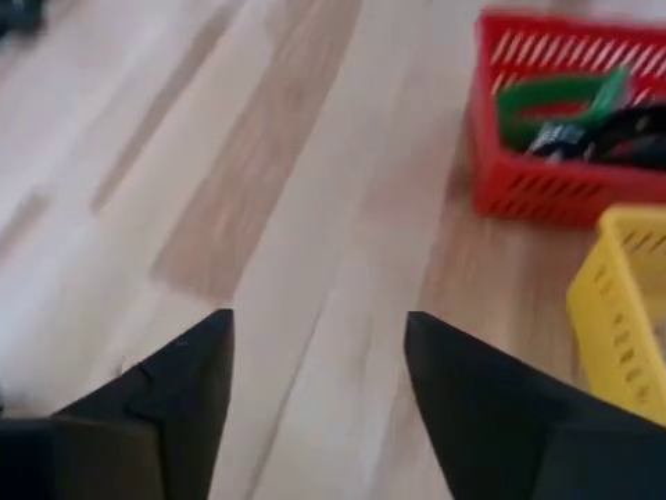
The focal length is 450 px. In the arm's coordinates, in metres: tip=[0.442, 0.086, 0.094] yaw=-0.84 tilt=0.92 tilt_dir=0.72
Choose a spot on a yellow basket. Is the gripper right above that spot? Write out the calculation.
Yellow basket: at (648, 277)
Going straight down, the gripper lands at: (300, 419)
Offset right in the picture ~ 0.165 m
Offset up in the picture ~ 0.060 m
Picture right, in the arm's axes = (cos(yaw), sin(yaw)) = (cos(-0.84), sin(-0.84)) = (0.667, -0.745)
Picture up, in the arm's axes = (-sin(yaw), cos(yaw)) = (0.745, 0.667)
Move = offset right * picture right + offset up * picture up = 0.165 * (0.667, -0.745) + 0.060 * (0.745, 0.667) = (0.155, -0.083) m
New position = tip + move = (0.442, 0.086) + (0.155, -0.083) = (0.597, 0.003) m
Length of the move = sqrt(0.155**2 + (-0.083)**2) = 0.176 m
Lined up (within 0.02 m)? 0.176 >= 0.02, so no
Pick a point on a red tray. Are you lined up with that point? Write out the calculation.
Red tray: at (532, 43)
Going straight down, the gripper lands at: (300, 419)
Offset right in the picture ~ 0.135 m
Offset up in the picture ~ 0.194 m
Picture right, in the arm's axes = (cos(yaw), sin(yaw)) = (cos(-0.84), sin(-0.84)) = (0.667, -0.745)
Picture up, in the arm's axes = (-sin(yaw), cos(yaw)) = (0.745, 0.667)
Move = offset right * picture right + offset up * picture up = 0.135 * (0.667, -0.745) + 0.194 * (0.745, 0.667) = (0.235, 0.029) m
New position = tip + move = (0.442, 0.086) + (0.235, 0.029) = (0.677, 0.115) m
Length of the move = sqrt(0.235**2 + 0.029**2) = 0.237 m
Lined up (within 0.02 m)? 0.237 >= 0.02, so no
